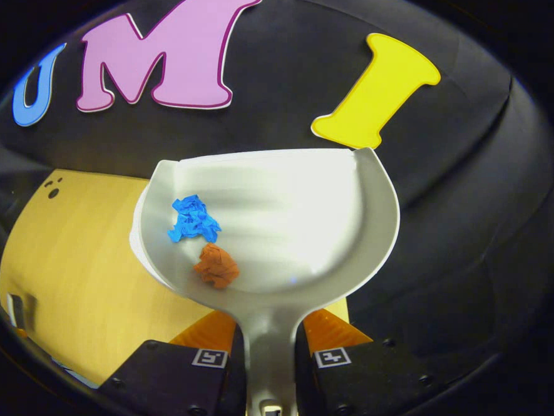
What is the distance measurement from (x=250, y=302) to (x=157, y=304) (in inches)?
7.06

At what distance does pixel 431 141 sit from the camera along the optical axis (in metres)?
0.248

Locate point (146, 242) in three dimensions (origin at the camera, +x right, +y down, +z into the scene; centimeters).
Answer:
(-9.5, 2.8, 12.1)

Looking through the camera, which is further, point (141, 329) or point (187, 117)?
point (187, 117)

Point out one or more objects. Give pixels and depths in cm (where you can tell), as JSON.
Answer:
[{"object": "blue paper scrap", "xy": [192, 220], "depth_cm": 16.3}, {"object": "orange paper scrap", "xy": [217, 266], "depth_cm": 14.6}, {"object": "desktop", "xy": [74, 271]}, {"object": "pan", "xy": [298, 208], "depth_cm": 16.6}]

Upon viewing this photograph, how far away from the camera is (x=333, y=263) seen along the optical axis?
14.4 centimetres

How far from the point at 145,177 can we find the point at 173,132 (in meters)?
0.152

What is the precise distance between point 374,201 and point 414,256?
379mm

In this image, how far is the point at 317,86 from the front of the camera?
0.197 metres

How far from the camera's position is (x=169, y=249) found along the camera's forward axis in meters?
0.140

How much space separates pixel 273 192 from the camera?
0.558 ft

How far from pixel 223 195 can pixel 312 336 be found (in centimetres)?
14.2

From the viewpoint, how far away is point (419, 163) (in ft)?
0.960

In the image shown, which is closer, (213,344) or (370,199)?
(213,344)

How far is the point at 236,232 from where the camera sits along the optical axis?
6.33 inches

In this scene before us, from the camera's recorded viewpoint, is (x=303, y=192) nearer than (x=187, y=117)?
Yes

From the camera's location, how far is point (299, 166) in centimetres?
17.4

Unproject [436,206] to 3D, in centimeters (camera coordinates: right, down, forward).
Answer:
(38.0, -0.7, 36.8)
